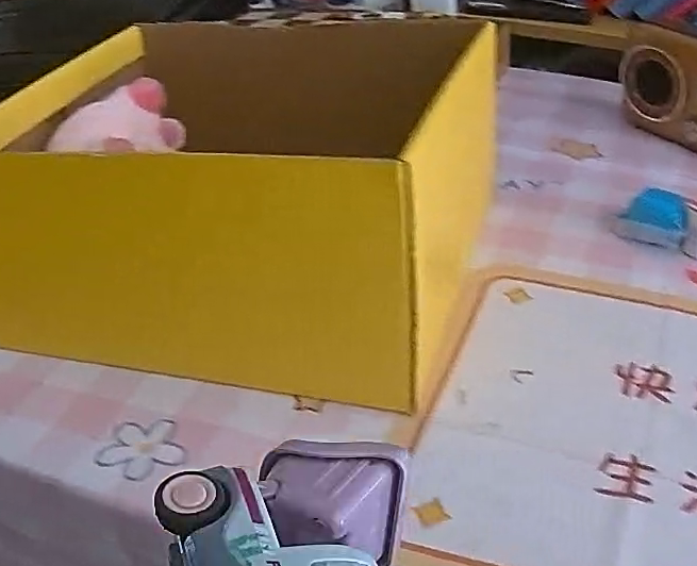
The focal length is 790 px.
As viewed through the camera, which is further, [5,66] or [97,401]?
[5,66]

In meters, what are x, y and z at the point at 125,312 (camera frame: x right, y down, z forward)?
(-0.102, 0.012, 0.357)

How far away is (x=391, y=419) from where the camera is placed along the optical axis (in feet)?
1.12

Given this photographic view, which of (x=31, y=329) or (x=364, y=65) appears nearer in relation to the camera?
(x=31, y=329)

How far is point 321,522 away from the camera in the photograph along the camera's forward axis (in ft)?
0.46

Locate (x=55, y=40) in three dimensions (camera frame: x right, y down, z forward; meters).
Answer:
(-0.315, -0.279, 0.814)

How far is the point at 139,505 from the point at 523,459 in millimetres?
158

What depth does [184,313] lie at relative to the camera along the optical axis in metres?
0.35

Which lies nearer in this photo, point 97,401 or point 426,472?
point 426,472

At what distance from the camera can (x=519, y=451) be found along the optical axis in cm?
31.9

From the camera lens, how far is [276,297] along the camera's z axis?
0.33 meters

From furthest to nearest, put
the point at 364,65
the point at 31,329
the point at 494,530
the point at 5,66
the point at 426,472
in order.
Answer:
the point at 5,66, the point at 364,65, the point at 31,329, the point at 426,472, the point at 494,530

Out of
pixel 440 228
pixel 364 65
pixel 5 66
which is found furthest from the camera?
pixel 5 66

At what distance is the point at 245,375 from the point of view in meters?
0.36

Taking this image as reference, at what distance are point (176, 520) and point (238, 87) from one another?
42.2 cm

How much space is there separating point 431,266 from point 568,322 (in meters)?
0.10

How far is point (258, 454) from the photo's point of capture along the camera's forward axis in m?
0.33

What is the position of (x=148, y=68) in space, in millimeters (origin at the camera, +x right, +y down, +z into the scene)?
(-133, -151, 522)

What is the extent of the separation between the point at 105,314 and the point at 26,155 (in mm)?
85

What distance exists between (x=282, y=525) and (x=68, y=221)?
237 mm

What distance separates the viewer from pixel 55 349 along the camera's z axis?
388 millimetres

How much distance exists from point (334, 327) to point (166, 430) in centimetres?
8.9

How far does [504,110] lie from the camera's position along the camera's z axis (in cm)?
64.4
